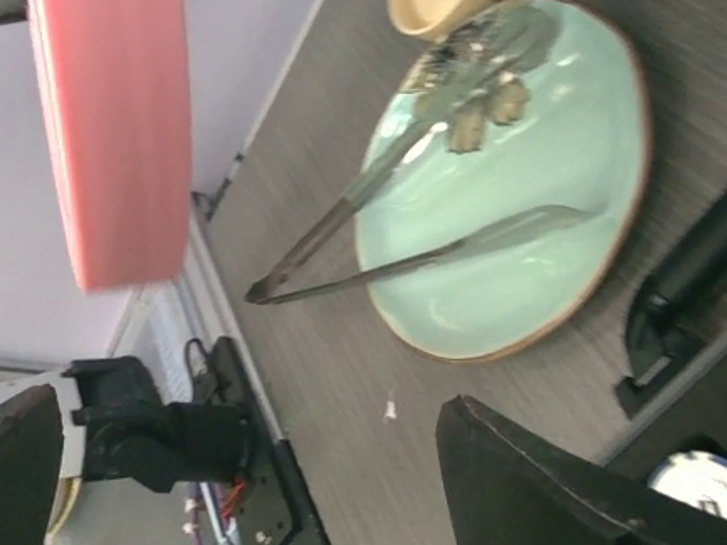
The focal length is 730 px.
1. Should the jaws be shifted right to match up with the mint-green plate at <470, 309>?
Yes
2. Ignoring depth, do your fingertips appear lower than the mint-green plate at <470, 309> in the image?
Yes
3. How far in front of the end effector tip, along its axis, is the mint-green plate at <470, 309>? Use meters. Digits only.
0.174
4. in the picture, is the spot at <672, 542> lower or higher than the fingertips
Lower
